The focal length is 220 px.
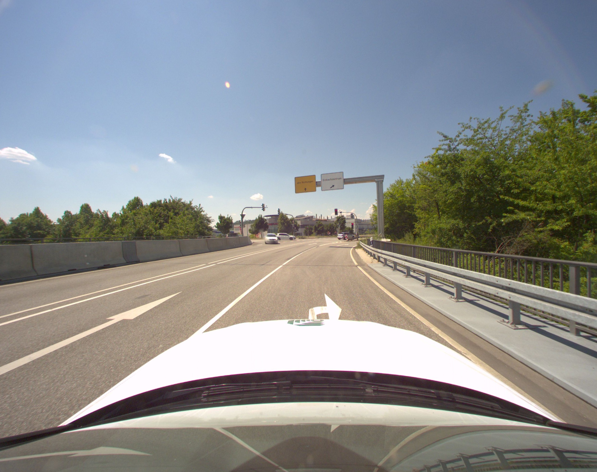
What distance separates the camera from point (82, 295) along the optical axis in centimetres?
572

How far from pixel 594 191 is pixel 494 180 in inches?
147

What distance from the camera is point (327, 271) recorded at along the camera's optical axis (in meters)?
9.37

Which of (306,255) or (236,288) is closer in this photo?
(236,288)

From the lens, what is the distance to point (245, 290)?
628 cm

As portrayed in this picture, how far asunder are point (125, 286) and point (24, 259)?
4630mm

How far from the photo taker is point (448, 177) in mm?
14913

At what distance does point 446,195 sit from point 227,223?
215 feet

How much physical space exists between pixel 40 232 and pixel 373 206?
57.8 meters

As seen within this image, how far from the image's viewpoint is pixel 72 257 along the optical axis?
364 inches

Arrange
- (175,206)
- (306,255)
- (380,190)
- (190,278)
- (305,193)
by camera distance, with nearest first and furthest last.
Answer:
(190,278)
(306,255)
(380,190)
(305,193)
(175,206)

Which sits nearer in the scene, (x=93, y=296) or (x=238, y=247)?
(x=93, y=296)

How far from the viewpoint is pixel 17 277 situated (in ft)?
24.3

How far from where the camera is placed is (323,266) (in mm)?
11028

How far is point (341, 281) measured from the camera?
7415 millimetres

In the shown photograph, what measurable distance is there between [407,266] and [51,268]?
13041 millimetres

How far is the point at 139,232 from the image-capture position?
1844 centimetres

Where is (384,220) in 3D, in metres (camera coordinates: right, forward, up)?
(9.05, 24.83, 1.52)

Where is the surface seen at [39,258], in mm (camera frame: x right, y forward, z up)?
(-9629, 8185, -877)

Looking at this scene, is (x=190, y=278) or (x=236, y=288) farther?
(x=190, y=278)

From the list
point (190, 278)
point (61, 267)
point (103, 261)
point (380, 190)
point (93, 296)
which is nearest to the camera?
point (93, 296)

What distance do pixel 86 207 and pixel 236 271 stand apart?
50.3 metres

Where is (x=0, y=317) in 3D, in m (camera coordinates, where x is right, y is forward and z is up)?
(-5.57, 4.11, -1.51)
